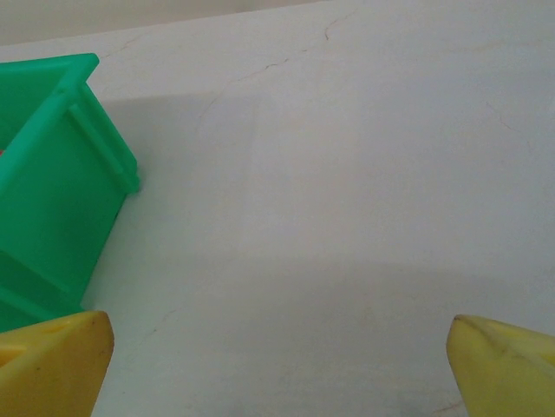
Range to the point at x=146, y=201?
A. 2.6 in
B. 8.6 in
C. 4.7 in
B
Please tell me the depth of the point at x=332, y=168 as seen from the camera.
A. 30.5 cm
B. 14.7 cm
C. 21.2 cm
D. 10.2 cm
C
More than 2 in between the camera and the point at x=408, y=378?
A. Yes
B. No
A
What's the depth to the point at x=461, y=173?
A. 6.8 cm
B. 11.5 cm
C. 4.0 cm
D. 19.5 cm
D
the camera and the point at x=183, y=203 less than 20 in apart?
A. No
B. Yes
B
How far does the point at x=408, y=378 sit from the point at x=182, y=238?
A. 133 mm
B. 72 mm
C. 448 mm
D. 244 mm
A
